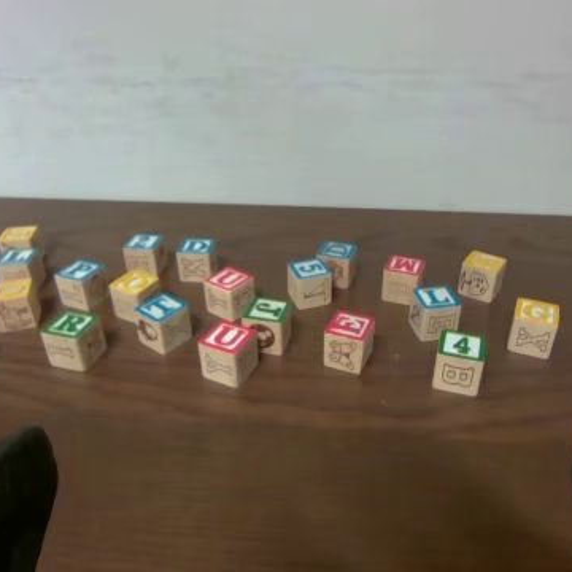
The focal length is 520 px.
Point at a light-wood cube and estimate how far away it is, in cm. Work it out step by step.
Pixel: (536, 316)
Opposite edges: (528, 355), (540, 302)
Apparent size = √((540 − 528)² + (355 − 302)²) = 54 px
Real size ≈ 4.0 cm
Depth = focal length × real size ÷ apparent size = 520 × 4.0 ÷ 54 = 38.5 cm
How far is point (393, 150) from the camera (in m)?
0.582
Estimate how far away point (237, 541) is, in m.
0.260
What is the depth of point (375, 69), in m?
0.541
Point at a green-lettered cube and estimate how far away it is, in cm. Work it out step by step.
Pixel: (73, 334)
Opposite edges: (66, 312), (82, 370)
Apparent size = √((82 − 66)² + (370 − 312)²) = 60 px
Real size ≈ 4.4 cm
Depth = focal length × real size ÷ apparent size = 520 × 4.4 ÷ 60 = 38.1 cm
